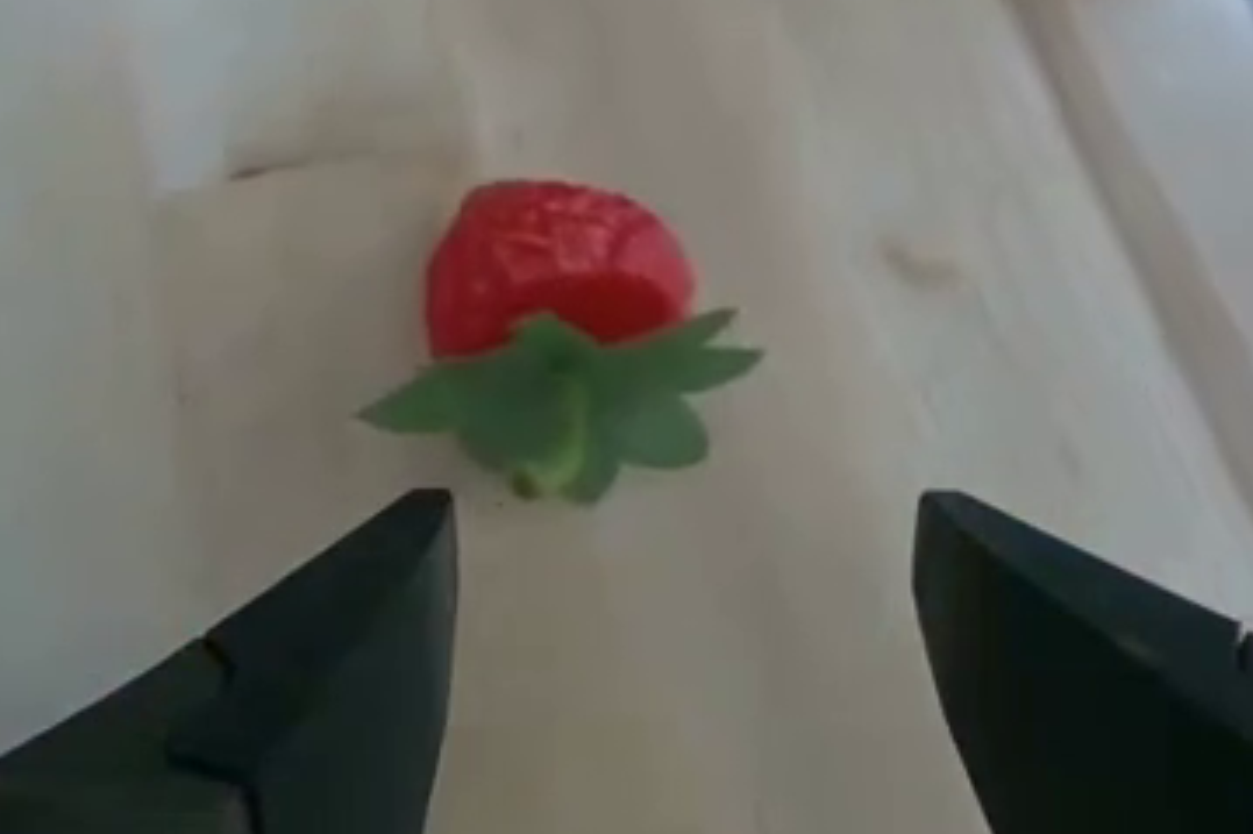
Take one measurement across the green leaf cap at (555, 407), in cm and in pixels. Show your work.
True size ~ 3.8 cm
Edges: (361, 412), (689, 405)
Size in pixels = sqrt((689 - 361)**2 + (412 - 405)**2) = 328 px
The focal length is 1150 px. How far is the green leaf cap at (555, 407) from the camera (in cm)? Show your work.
Distance from the camera = focal length * true size / size in pixels = 1150 * 3.8 / 328 = 13.3 cm
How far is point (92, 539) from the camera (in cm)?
13.6
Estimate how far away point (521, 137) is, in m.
0.161
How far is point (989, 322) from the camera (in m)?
0.162
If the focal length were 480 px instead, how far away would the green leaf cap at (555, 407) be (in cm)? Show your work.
Distance from the camera = focal length * true size / size in pixels = 480 * 3.8 / 328 = 5.6 cm
